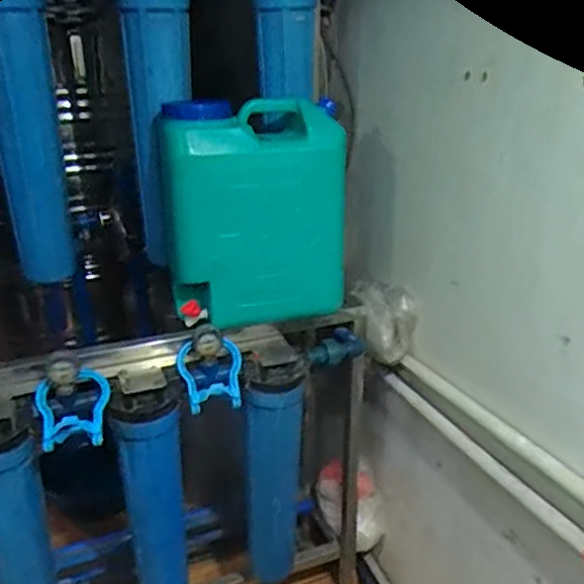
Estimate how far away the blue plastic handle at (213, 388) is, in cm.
111.4
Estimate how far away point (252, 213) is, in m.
1.087
